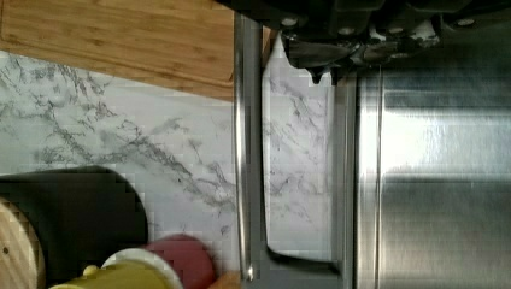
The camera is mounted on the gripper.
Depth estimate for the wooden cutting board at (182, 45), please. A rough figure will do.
17 inches.

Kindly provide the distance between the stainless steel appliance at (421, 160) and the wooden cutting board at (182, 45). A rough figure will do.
13 inches.

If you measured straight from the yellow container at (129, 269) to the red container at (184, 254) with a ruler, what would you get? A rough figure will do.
3 inches.

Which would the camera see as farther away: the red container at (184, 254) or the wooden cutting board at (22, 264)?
The red container.

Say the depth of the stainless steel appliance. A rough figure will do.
7 inches.

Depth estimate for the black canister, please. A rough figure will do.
15 inches.

